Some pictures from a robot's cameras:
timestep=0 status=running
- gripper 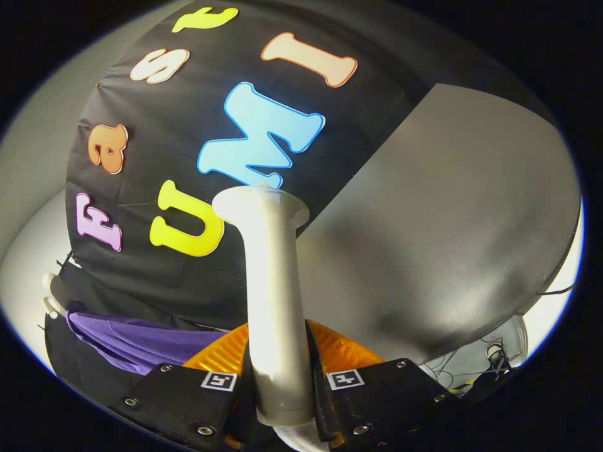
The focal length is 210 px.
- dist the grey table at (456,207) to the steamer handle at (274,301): 0.224 metres
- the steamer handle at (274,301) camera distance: 0.106 metres
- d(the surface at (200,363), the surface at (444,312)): 0.209 metres
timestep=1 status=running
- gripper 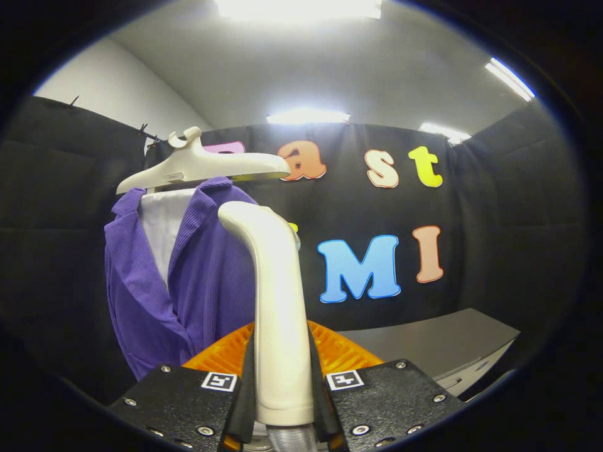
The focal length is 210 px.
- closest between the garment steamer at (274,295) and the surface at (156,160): the garment steamer at (274,295)
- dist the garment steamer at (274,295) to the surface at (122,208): 0.359 metres
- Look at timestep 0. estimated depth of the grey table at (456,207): 0.187 metres
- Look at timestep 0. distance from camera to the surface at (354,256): 0.297 metres
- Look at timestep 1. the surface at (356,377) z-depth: 0.060 metres
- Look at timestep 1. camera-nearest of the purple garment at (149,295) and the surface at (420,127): the purple garment at (149,295)
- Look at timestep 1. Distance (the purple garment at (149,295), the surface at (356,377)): 0.325 metres
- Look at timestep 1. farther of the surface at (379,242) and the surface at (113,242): the surface at (379,242)
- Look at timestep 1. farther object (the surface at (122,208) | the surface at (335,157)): the surface at (335,157)
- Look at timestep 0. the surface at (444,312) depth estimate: 0.151 metres
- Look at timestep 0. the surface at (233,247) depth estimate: 0.782 metres
